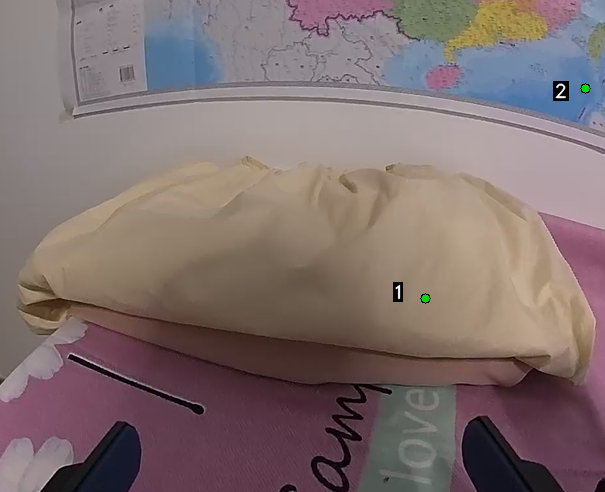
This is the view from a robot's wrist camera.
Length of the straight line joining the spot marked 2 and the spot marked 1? 13.4 inches
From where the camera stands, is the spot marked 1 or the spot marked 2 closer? The spot marked 1
